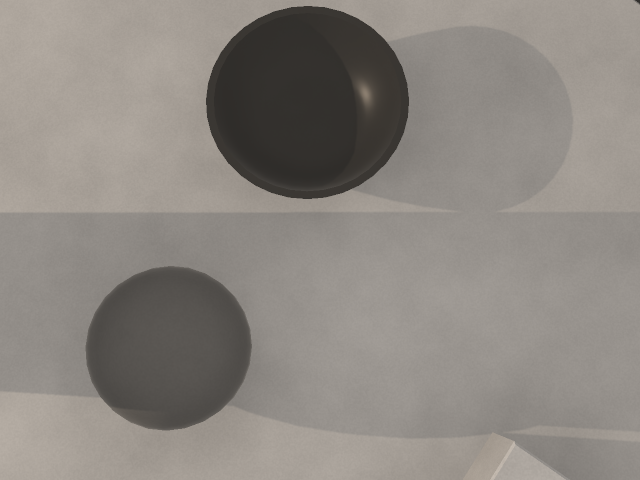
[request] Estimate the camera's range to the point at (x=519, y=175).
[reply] around 28.6cm
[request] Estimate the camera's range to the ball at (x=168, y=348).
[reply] around 21.9cm
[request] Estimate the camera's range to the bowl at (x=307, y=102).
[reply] around 28.8cm
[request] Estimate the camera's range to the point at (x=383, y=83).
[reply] around 27.7cm
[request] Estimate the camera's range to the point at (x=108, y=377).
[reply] around 22.3cm
